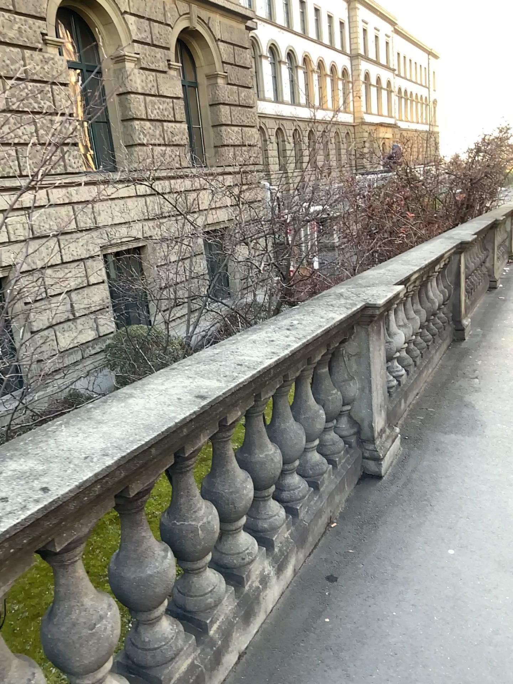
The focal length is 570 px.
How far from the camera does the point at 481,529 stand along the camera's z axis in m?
2.70

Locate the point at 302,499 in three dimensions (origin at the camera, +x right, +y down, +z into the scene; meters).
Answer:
(0.21, 0.76, 2.59)

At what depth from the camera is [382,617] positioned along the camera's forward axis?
218cm

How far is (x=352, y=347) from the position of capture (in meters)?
3.22

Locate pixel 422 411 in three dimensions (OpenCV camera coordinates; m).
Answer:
(1.23, 0.57, 4.16)

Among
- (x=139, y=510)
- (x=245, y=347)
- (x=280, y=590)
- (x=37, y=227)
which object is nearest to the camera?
(x=139, y=510)

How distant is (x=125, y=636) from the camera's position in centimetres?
179

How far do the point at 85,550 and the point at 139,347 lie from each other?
99 cm

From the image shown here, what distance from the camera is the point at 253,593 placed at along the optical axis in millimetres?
2172

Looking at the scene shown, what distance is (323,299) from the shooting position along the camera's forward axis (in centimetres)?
298

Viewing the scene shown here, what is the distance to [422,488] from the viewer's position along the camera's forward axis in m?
3.08

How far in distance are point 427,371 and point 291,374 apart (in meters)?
2.78

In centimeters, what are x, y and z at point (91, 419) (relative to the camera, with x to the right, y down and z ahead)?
(-43, 22, 149)

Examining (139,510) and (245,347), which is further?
(245,347)

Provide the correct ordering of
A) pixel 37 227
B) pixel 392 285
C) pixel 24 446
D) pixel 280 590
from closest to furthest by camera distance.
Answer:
1. pixel 24 446
2. pixel 37 227
3. pixel 280 590
4. pixel 392 285

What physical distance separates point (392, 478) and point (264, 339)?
1457 millimetres

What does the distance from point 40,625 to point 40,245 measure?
3.97ft

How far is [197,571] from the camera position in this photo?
1950 mm

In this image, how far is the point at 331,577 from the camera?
2.42 m

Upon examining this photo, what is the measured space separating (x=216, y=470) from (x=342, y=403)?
4.16 feet

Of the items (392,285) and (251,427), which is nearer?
(251,427)

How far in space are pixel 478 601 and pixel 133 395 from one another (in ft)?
5.32

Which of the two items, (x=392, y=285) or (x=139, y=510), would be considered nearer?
(x=139, y=510)
